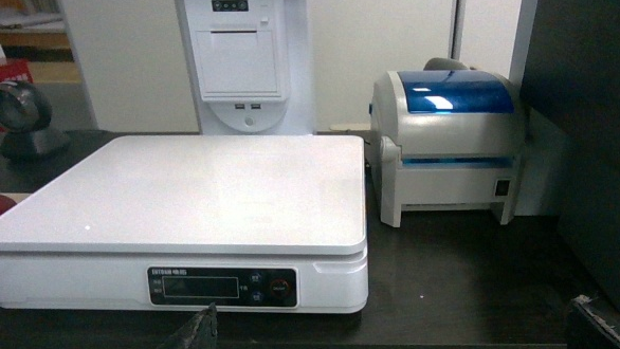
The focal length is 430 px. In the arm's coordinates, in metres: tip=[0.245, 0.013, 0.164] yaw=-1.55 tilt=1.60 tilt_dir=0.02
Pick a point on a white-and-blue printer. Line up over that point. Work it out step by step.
White-and-blue printer: pixel (448, 127)
Going straight down, the gripper lands: below the picture
Offset right in the picture ≈ 0.101 m
Offset up in the picture ≈ 0.408 m
Picture right, in the arm's axes = (cos(yaw), sin(yaw)) = (cos(-1.55), sin(-1.55)) = (0.021, -1.000)
Picture up, in the arm's axes = (-sin(yaw), cos(yaw)) = (1.000, 0.021)
Move = offset right · picture right + offset up · picture up = 0.101 · (0.021, -1.000) + 0.408 · (1.000, 0.021) = (0.410, -0.092) m
Goal = tip + move = (0.245, 0.013) + (0.410, -0.092) = (0.655, -0.079) m
Distance to move = √(0.410² + (-0.092)²) = 0.420 m
Lined up to begin with (within 0.02 m)? 0.420 ≥ 0.02, so no
